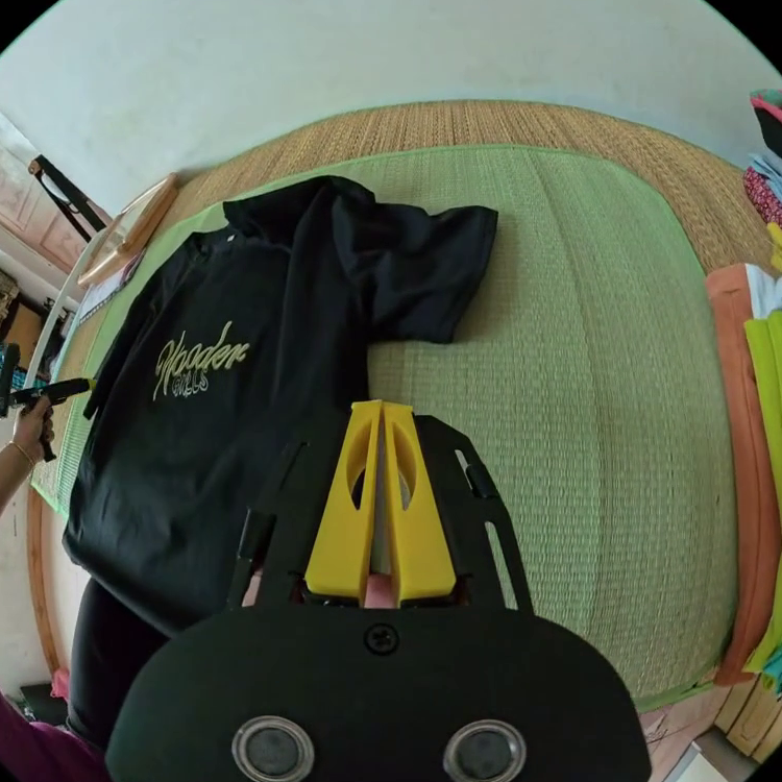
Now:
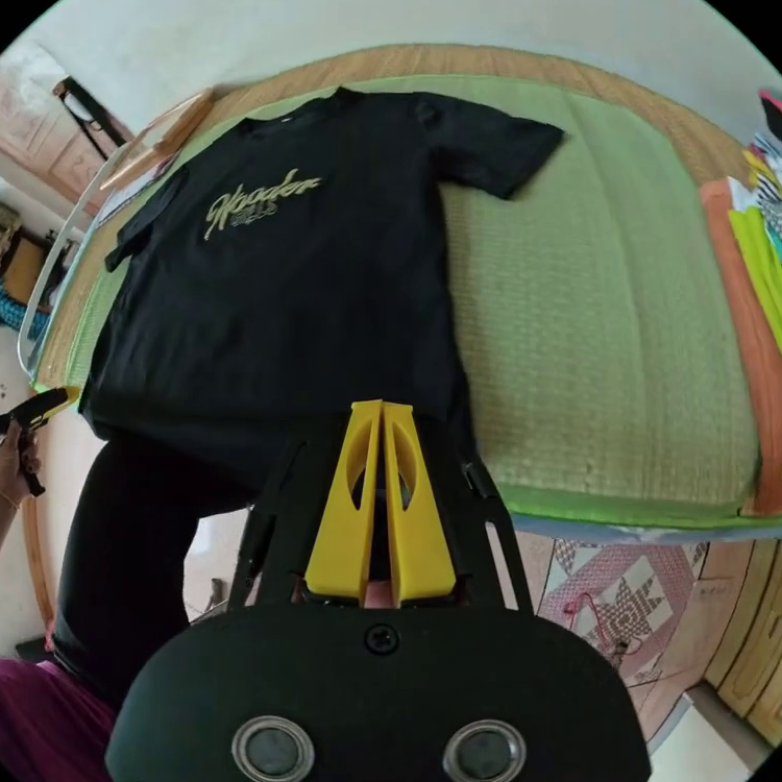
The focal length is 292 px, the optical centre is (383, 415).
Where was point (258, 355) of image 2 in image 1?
[201, 558]
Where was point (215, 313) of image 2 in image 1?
[164, 498]
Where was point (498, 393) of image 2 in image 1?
hidden
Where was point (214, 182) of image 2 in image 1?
[163, 320]
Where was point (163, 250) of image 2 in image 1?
[122, 398]
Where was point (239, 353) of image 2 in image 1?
[186, 551]
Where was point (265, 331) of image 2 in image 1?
[204, 535]
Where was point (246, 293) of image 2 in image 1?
[187, 486]
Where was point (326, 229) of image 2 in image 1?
[250, 423]
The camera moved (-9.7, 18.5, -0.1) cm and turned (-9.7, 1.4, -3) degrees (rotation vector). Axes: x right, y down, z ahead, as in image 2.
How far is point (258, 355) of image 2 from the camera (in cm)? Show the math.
Match in image 1: (201, 558)
Lens distortion: too large to triangulate
Depth by eye ≈ 32.1 cm
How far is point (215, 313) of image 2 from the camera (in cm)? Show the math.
Match in image 1: (164, 498)
Lens distortion: too large to triangulate
Depth by eye ≈ 35.3 cm
